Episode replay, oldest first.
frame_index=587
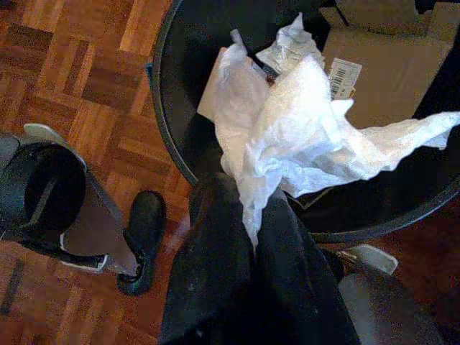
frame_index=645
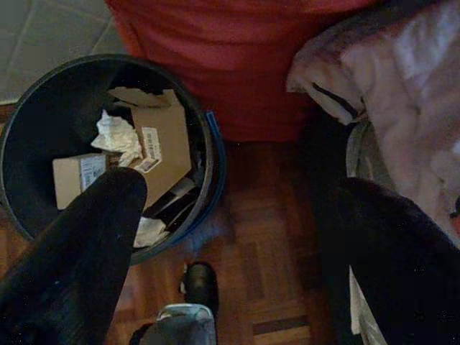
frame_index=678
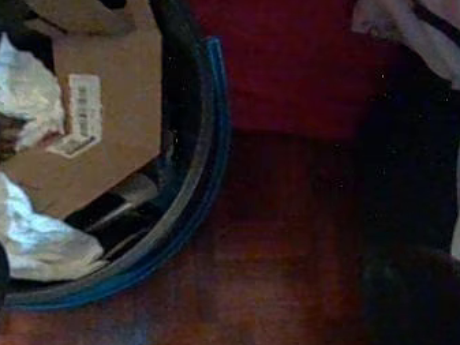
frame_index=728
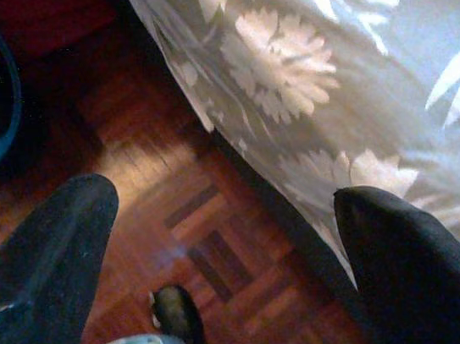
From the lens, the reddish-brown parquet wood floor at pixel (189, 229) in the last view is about 66.3 centimeters away.
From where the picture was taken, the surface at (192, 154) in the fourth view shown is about 68.2 centimeters away.
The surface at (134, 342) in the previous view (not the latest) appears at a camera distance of 62.2 centimeters.
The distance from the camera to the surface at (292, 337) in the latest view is 65.9 centimeters.
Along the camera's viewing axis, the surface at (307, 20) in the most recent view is 27.7 centimeters out.
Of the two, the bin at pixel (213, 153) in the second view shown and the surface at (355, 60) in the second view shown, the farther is the bin at pixel (213, 153) in the second view shown.
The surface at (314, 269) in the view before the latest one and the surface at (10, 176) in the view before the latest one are 37.1 centimeters apart.
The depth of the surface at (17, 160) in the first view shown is 23.0 centimeters.
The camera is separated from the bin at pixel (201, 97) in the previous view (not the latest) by 40.2 centimeters.
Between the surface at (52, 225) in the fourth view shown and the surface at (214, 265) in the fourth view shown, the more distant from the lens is the surface at (214, 265) in the fourth view shown.
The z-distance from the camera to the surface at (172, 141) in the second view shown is 48.8 centimeters.
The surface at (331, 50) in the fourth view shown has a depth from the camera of 27.6 centimeters.
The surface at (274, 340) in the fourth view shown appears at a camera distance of 65.5 centimeters.
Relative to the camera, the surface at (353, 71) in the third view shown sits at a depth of 57.1 centimeters.
